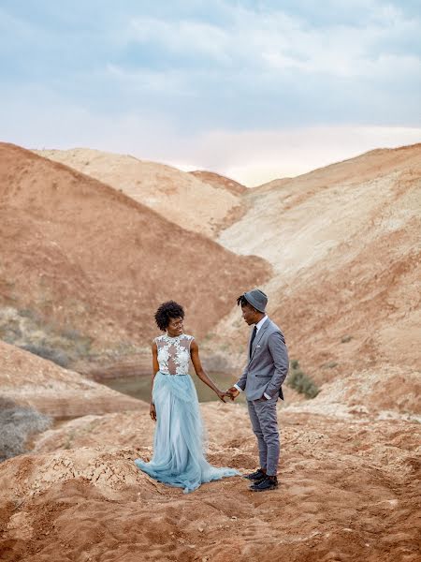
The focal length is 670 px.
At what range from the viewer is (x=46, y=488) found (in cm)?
612

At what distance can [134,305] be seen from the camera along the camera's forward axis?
24422mm

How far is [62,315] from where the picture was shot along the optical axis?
73.7 ft

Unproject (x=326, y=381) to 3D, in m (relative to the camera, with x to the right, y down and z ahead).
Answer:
(2.79, 2.41, 16.03)

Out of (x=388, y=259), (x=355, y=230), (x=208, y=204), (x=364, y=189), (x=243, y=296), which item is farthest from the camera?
(x=208, y=204)

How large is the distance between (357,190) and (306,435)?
24564 mm

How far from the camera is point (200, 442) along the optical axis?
6.46 metres

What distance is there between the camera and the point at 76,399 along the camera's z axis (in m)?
15.3

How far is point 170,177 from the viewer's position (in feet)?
143

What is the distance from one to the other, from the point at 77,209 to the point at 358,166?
58.5 ft

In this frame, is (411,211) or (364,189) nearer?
(411,211)

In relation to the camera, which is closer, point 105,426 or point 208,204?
point 105,426

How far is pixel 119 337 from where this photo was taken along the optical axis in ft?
72.9

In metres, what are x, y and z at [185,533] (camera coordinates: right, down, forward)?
(-0.19, 1.94, 5.17)

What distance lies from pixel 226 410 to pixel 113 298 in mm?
12011

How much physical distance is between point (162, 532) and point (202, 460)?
141 cm

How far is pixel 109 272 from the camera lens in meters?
26.2

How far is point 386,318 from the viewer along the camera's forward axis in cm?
1791

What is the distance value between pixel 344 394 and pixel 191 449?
26.5ft

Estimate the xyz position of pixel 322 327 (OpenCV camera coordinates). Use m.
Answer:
(3.29, 1.36, 19.70)

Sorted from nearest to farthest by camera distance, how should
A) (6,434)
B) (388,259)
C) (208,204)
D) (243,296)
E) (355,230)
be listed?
(243,296) → (6,434) → (388,259) → (355,230) → (208,204)

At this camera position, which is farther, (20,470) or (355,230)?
(355,230)

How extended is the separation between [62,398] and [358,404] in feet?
21.5
